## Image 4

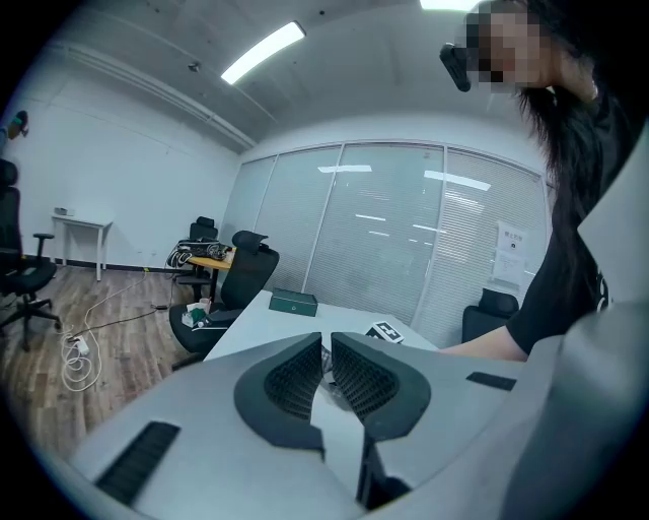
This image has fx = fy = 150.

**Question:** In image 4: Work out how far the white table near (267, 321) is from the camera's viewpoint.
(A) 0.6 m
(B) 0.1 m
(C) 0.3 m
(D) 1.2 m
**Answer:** A

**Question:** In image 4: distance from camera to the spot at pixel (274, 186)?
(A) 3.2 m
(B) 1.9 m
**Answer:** B

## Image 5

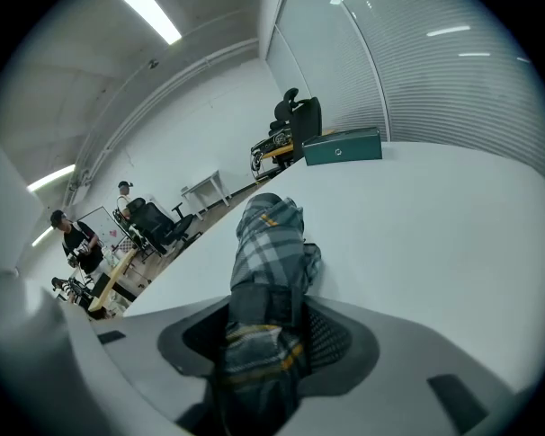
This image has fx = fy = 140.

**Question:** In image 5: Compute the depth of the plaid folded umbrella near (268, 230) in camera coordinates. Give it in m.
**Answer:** 0.1 m

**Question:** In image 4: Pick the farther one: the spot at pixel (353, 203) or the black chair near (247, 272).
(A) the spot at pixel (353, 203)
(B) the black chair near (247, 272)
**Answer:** A

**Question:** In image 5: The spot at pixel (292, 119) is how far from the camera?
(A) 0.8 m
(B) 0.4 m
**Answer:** A

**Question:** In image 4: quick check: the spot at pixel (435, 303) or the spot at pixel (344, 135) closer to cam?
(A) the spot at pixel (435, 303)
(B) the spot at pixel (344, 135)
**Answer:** A

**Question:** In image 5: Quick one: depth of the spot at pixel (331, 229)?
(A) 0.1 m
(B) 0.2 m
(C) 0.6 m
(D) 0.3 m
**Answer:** B

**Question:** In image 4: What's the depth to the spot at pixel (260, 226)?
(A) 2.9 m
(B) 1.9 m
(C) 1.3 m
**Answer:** B

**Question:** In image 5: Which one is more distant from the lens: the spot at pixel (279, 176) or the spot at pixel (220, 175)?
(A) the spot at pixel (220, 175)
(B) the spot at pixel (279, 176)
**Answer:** A

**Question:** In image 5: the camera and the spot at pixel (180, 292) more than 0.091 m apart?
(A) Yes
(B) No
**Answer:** A

